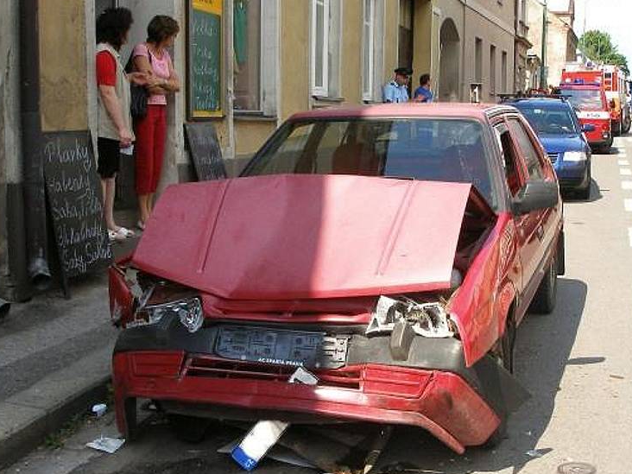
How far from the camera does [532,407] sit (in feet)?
16.9

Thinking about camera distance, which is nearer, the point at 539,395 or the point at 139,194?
the point at 539,395

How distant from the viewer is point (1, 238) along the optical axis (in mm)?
6581

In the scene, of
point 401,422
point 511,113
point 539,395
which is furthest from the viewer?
point 511,113

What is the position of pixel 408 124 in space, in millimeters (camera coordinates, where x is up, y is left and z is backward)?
(697, -577, -5776)

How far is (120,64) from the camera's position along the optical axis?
313 inches

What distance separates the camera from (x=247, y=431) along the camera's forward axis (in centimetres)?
453

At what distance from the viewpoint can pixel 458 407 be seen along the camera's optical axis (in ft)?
12.9

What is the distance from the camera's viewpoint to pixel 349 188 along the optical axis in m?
4.68

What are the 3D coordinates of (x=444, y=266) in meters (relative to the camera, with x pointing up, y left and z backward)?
(-0.13, -0.56, -4.09)

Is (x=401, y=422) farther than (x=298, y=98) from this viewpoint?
No

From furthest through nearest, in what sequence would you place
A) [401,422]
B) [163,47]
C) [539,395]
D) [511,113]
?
[163,47] > [511,113] > [539,395] > [401,422]

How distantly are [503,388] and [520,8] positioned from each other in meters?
42.6

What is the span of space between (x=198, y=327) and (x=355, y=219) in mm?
916

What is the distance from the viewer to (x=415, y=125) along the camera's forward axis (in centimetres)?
574

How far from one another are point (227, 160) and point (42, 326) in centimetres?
453

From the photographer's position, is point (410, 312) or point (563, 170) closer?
point (410, 312)

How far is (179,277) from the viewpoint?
14.4 ft

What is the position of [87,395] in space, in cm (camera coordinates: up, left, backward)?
(-86, 124, -506)

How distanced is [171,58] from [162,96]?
649mm

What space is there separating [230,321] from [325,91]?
11249mm

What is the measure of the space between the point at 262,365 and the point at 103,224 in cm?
381

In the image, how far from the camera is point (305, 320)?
4.08 metres
